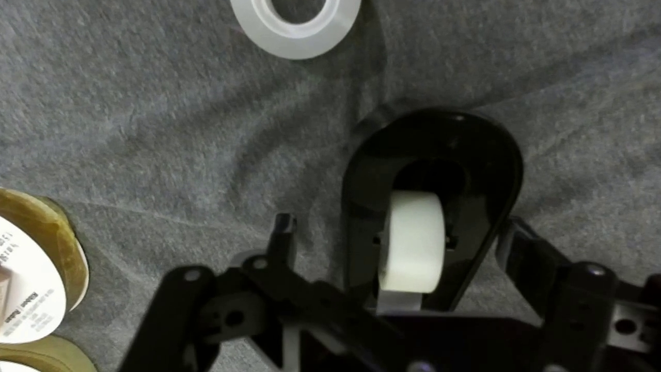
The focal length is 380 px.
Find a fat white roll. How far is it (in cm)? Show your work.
Position in the image: (414, 243)
Endpoints: (380, 250), (444, 256)
Size in the image = sqrt((444 - 380)^2 + (256 - 250)^2) = 64 px
Real size: about 2.4 cm
Distance from the camera = focal length * real size / size in the image = 380 * 2.4 / 64 = 14.2 cm
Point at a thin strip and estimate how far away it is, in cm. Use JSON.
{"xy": [400, 302], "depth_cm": 16.1}
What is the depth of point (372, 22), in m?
0.17
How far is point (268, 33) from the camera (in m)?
0.16
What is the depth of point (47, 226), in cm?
21.2
